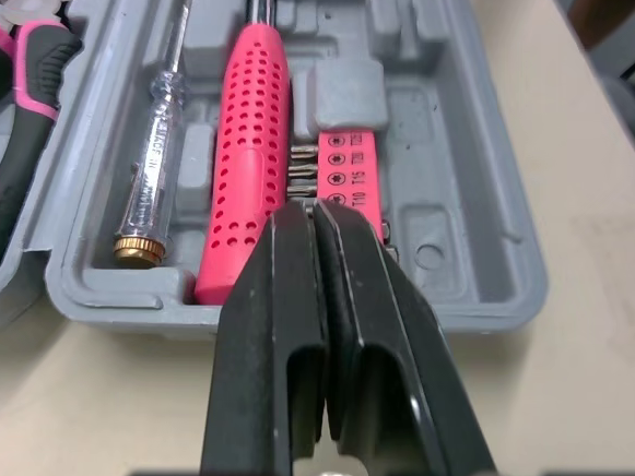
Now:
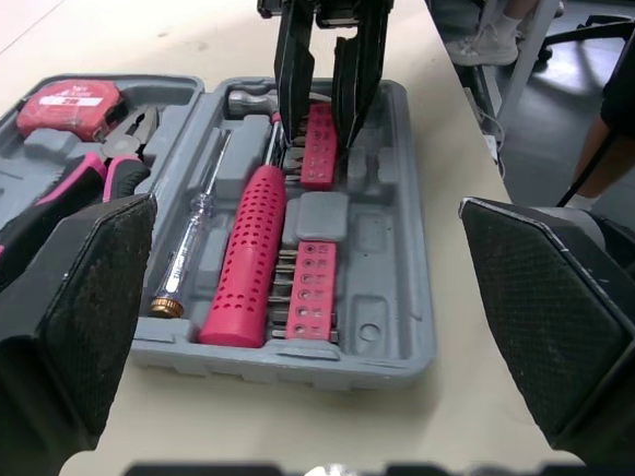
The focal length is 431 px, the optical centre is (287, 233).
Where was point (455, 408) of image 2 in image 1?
[569, 360]
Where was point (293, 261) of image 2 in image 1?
[312, 161]
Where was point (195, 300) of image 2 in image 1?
[178, 231]
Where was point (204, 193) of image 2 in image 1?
[170, 71]
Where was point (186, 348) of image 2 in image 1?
[180, 315]
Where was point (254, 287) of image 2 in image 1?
[267, 209]
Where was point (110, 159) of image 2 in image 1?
[18, 28]
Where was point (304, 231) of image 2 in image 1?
[328, 118]
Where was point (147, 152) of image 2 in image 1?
[72, 13]
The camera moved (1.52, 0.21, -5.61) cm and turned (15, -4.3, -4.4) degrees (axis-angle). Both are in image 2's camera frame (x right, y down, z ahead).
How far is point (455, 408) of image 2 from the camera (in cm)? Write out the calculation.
Match in image 1: (569, 360)
Lens distortion: small
Corrected for the turn = (569, 360) rotated by (-15, 4.3, 4.4) degrees = (644, 537)
Shift in x = 644 - 455 = 189 px
Pixels from centre = 644 - 287 = 357 px
Depth = (focal length · move right - pixels from centre · move ahead) / shift = (431 · 1.52 - 357 · (-5.61)) / 189 = (655.12 - (-2002.77)) / 189 = 2657.89 / 189 = 14.1 cm
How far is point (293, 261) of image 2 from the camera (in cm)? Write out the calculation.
Match in image 1: (312, 161)
Lens distortion: small
Corrected for the turn = (312, 161) rotated by (-15, 4.3, 4.4) degrees = (346, 278)
Shift in x = 346 - 293 = 53 px
Pixels from centre = 346 - 287 = 59 px
Depth = (focal length · move right - pixels from centre · move ahead) / shift = (431 · 1.52 - 59 · (-5.61)) / 53 = (655.12 - (-330.99)) / 53 = 986.11 / 53 = 18.6 cm
